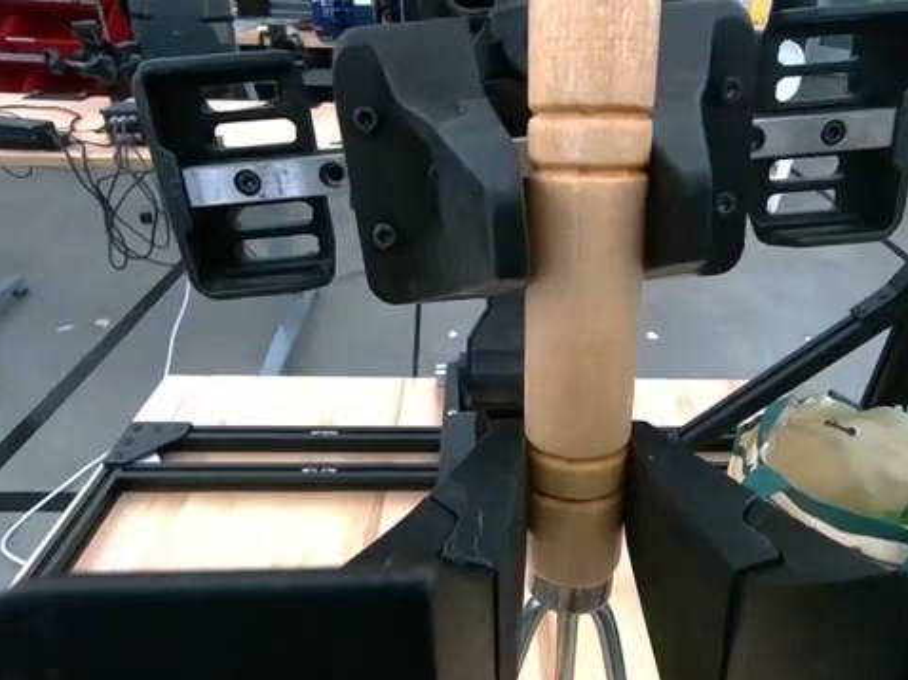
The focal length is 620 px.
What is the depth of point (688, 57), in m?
0.12
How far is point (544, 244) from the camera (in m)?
0.09
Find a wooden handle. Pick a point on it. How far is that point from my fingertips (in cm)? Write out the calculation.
Where the fingertips would meet: pixel (576, 455), depth ≈ 11.0 cm
Wooden handle: pixel (593, 37), depth ≈ 7.5 cm
Forward = object depth - fingertip depth = 7.5 - 11.0 = -3.5 cm
Right of the fingertips ≈ -0.1 cm
Down from the fingertips ≈ -5.7 cm
Distance = √(forward² + right² + down²) = √((-3.5)² + (-0.1)² + (-5.7)²) = 6.7 cm
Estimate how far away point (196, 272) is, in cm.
14.8
